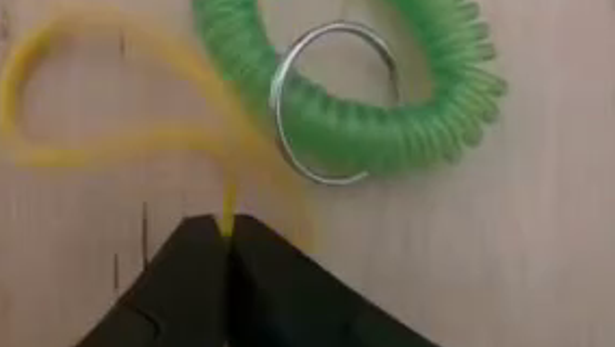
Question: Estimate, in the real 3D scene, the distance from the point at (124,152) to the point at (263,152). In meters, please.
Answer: Approx. 0.022 meters

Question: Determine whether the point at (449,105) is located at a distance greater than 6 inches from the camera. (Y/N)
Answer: N

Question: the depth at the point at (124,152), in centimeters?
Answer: Approx. 10.6 centimeters

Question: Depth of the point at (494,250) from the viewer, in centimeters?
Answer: Approx. 11.7 centimeters

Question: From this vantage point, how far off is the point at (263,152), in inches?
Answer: Approx. 4.3 inches

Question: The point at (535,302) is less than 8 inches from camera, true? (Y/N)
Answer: Y

